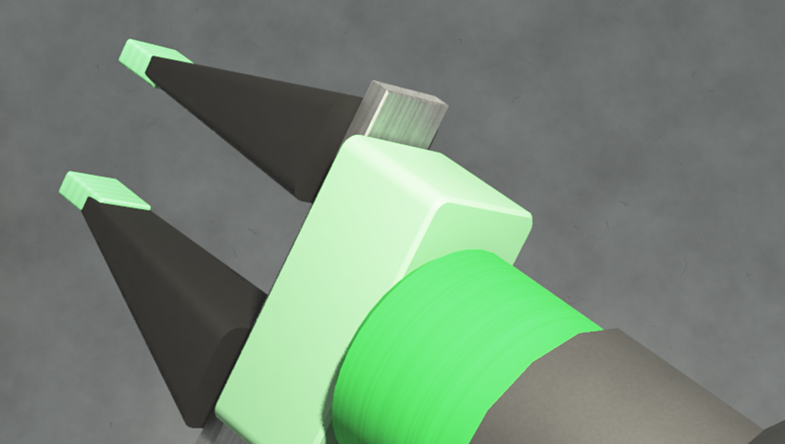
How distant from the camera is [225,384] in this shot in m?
0.497

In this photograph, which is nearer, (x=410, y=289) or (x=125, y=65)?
(x=410, y=289)

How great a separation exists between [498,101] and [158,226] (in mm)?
1161

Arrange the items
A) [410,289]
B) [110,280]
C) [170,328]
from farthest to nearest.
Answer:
[110,280] → [170,328] → [410,289]

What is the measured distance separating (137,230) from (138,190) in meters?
1.147

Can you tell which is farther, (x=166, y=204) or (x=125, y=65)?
(x=166, y=204)

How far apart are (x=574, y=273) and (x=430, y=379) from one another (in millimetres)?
1210

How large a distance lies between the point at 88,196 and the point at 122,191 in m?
0.014

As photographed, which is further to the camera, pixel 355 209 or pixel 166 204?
pixel 166 204

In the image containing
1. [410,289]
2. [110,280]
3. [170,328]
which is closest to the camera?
[410,289]

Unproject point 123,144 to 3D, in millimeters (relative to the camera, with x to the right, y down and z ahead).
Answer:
(-216, -62, 1675)

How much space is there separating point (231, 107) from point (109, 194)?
56mm

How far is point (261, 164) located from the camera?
0.490 metres

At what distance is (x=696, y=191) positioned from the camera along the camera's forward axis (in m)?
1.663

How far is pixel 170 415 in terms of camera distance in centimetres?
161.0

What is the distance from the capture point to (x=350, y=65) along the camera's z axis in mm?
1695

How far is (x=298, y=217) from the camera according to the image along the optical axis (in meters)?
1.657

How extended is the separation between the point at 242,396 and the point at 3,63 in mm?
1257

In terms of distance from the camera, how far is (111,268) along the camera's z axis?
52.4 cm

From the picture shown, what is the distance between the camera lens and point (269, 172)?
488 millimetres

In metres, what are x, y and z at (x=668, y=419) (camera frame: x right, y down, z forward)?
(0.055, 0.040, 0.418)

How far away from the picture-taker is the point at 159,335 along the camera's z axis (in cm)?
50.5

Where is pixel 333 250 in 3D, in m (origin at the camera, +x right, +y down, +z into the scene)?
(-0.013, 0.006, 0.471)
